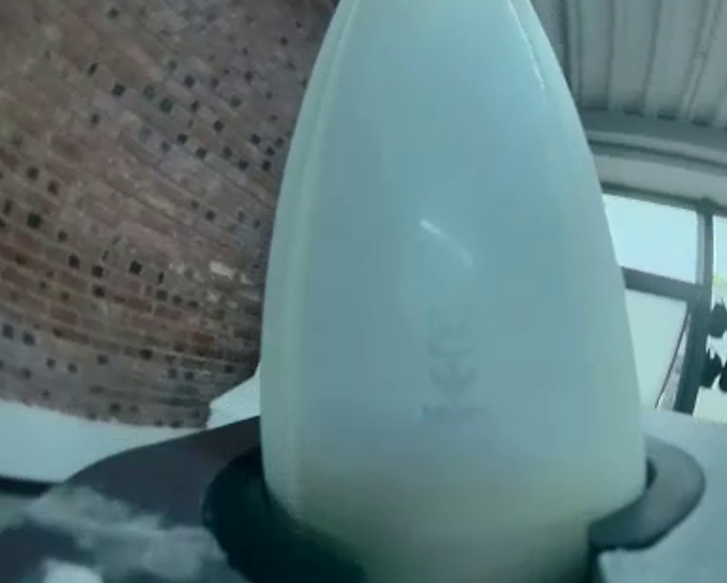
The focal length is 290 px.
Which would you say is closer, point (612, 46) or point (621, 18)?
point (621, 18)

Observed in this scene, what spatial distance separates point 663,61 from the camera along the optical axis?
0.649 m

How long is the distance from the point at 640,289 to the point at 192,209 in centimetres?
227.9

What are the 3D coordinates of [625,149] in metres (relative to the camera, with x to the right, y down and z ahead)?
(1.605, -0.872, 1.151)

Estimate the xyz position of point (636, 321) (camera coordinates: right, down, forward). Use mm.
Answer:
(1609, 258, 1237)

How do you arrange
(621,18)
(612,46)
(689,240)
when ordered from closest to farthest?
(621,18), (612,46), (689,240)

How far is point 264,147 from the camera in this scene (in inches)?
44.25

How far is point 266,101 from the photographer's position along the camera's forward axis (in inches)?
41.08

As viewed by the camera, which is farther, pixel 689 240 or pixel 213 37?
pixel 689 240

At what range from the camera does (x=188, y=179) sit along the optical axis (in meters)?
0.963

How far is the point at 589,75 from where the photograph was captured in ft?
3.460

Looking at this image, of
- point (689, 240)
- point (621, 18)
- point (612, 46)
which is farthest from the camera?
point (689, 240)

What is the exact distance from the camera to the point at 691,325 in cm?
93.6

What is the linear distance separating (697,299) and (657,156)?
92.9 centimetres

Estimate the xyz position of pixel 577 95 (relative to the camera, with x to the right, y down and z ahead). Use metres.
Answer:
(1.342, -1.277, 1.235)

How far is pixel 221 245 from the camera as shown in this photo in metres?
1.143

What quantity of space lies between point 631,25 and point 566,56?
0.439m

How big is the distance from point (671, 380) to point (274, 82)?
2530mm

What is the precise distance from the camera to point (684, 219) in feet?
3.556

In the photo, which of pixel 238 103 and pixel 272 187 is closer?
pixel 238 103

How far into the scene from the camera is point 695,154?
2.705 feet

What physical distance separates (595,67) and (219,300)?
7.693ft

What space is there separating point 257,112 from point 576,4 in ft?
5.445
